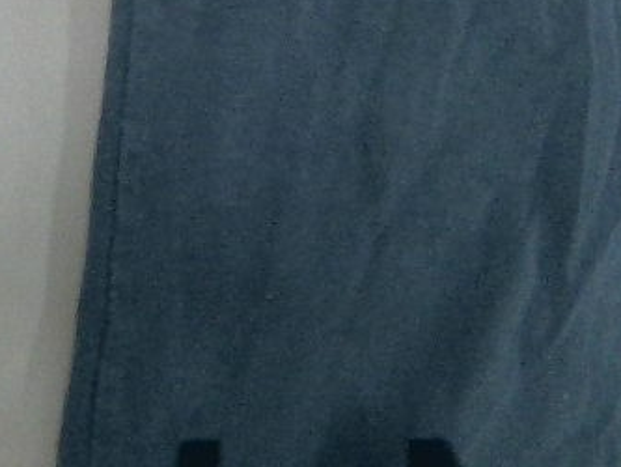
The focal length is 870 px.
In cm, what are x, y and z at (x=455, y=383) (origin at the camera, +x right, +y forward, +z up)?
(3.3, 20.3, -3.4)

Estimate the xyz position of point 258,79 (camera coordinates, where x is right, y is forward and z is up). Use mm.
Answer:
(-11, 188, 34)

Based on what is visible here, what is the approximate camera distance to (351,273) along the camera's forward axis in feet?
0.643

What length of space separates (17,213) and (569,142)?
0.439 feet

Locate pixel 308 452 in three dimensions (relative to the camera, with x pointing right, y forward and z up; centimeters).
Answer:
(-0.1, 18.5, -4.6)

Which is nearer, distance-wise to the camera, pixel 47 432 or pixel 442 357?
pixel 47 432

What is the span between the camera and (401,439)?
0.194m

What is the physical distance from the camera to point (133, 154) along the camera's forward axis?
17.8 cm

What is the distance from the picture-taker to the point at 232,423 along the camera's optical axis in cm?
18.0

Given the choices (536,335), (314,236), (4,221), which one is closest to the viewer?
(4,221)

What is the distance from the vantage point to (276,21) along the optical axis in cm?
18.9

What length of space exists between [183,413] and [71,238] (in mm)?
42

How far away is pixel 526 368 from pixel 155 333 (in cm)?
9.1

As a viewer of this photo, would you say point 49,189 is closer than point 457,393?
Yes

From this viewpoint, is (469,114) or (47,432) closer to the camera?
(47,432)

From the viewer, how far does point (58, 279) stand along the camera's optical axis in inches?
6.87

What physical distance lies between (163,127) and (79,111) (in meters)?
0.018

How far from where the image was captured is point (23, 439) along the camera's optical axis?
172 millimetres

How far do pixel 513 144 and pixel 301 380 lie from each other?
0.079m

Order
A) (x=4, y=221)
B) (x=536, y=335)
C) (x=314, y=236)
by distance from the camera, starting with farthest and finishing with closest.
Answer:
(x=536, y=335), (x=314, y=236), (x=4, y=221)

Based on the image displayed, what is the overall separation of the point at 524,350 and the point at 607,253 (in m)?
0.034

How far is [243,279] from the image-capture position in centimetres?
18.6

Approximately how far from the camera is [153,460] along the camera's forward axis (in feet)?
0.571
